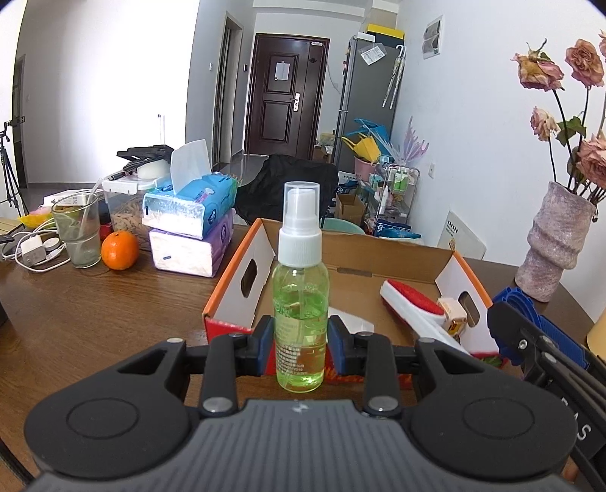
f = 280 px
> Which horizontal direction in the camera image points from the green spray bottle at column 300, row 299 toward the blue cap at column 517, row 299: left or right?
right
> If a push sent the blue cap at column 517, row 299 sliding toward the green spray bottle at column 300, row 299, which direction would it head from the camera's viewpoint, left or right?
left
